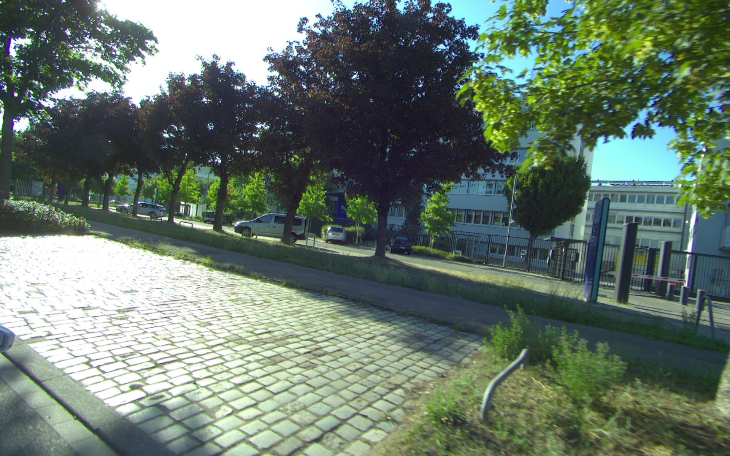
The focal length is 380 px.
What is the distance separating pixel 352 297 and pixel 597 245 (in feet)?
27.8

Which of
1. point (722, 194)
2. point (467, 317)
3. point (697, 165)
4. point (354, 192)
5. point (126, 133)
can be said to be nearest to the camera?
point (697, 165)

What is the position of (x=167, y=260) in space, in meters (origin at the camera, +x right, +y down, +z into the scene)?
(-5.35, 0.58, 10.10)

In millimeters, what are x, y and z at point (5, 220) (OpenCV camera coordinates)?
(-11717, -540, 12153)

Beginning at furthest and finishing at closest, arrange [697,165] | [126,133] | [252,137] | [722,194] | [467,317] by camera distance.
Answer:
[126,133] → [252,137] → [467,317] → [722,194] → [697,165]

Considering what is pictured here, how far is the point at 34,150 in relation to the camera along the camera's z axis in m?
41.2

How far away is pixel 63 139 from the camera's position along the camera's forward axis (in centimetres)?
3648

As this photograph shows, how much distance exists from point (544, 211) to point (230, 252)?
100 feet

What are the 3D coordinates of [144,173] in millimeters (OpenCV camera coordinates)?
(-19552, -5450, 33066)

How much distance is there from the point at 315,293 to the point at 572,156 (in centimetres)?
571

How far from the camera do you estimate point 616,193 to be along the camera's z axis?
65.8 m

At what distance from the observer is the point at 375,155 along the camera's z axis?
595 inches

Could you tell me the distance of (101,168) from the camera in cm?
3569

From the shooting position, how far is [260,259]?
1225cm

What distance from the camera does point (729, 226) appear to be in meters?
34.8

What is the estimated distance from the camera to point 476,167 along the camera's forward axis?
14.9m

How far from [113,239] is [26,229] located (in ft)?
8.39

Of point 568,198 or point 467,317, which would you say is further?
point 568,198

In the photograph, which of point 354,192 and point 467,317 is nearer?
point 467,317

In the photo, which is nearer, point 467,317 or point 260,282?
point 467,317

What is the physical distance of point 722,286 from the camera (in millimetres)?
29020

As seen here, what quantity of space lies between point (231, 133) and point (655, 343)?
23.3 meters

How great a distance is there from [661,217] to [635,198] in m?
4.77
